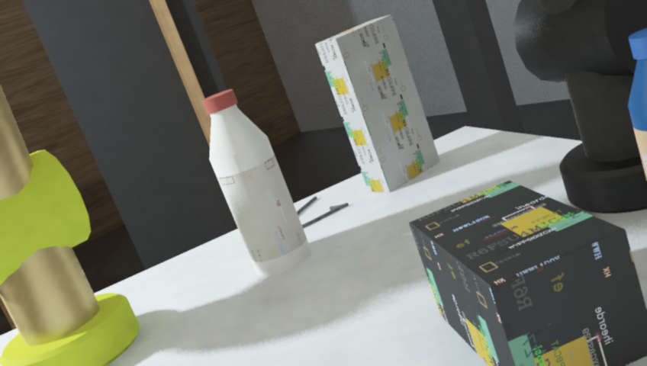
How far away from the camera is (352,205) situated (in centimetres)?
80.2

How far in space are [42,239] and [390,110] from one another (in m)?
0.39

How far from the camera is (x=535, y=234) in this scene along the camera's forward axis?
1.271ft

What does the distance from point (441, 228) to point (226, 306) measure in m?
0.27

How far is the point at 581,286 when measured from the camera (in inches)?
14.15

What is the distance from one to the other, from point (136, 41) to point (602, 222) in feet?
8.03

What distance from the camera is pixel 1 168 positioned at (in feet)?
1.91

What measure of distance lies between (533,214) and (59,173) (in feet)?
1.31

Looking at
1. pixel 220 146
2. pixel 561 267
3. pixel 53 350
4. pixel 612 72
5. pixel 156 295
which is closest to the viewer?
pixel 561 267

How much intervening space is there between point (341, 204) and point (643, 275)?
39.8cm

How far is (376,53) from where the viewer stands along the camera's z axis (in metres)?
0.79

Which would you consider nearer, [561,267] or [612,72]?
[561,267]

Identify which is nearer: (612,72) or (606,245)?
(606,245)

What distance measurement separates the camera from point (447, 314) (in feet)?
1.54

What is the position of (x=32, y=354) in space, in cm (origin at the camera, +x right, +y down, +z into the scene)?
(-24.3, 14.3, 60.4)

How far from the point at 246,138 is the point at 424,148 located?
0.826 ft

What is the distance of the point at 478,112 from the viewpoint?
8.337 ft

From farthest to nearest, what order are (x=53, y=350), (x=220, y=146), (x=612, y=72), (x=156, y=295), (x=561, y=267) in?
1. (x=156, y=295)
2. (x=220, y=146)
3. (x=53, y=350)
4. (x=612, y=72)
5. (x=561, y=267)

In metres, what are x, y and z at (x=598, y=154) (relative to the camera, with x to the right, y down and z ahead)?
(0.212, -0.022, 0.558)

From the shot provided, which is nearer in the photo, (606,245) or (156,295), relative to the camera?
(606,245)

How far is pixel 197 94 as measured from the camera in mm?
2630

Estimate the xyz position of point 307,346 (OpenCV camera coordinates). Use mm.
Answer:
(-11, 118, 521)

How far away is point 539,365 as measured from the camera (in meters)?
0.36
